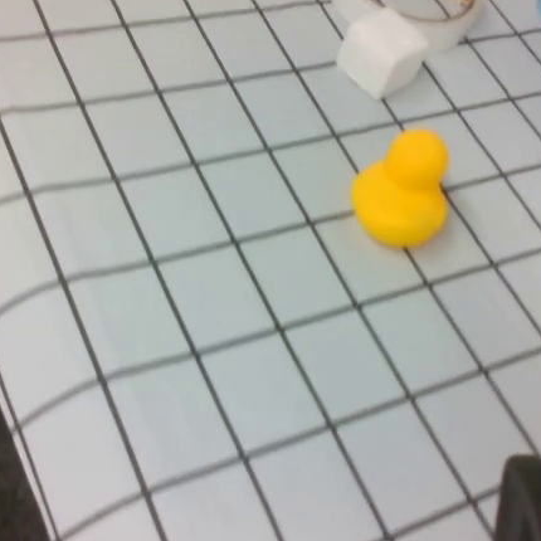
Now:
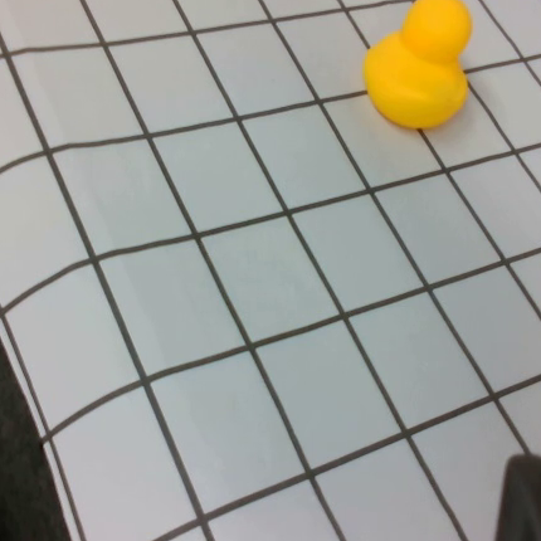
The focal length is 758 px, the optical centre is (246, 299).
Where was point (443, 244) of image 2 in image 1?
[425, 356]
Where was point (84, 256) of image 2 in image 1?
[93, 374]
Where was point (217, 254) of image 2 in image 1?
[214, 372]
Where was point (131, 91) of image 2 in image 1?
[140, 218]
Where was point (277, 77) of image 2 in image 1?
[273, 199]
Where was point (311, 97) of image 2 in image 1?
[303, 219]
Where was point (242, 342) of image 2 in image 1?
[235, 452]
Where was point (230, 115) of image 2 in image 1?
[228, 237]
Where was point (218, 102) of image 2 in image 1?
[216, 225]
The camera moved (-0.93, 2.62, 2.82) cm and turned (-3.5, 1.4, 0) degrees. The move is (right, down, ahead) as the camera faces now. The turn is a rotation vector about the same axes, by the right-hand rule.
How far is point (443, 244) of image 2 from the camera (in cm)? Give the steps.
In image 1: (425, 356)
Lens distortion: small
With the camera's turn undone = (425, 356) rotated by (3.5, -1.4, 0) degrees = (405, 309)
Disparity in y = 309 − 244 = 65 px
Pixels from centre = 309 − 299 = 10 px
Depth = (focal length × move down − pixels from centre × move ahead) ÷ disparity = (758 × 2.62 − 10 × 2.82) ÷ 65 = (1985.96 − 28.2) ÷ 65 = 1957.76 ÷ 65 = 30.1 cm
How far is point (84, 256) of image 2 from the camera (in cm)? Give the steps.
In image 1: (93, 374)
Lens distortion: small
With the camera's turn undone = (93, 374) rotated by (3.5, -1.4, 0) degrees = (74, 328)
Disparity in y = 328 − 256 = 72 px
Pixels from centre = 328 − 299 = 29 px
Depth = (focal length × move down − pixels from centre × move ahead) ÷ disparity = (758 × 2.62 − 29 × 2.82) ÷ 72 = (1985.96 − 81.78) ÷ 72 = 1904.18 ÷ 72 = 26.4 cm
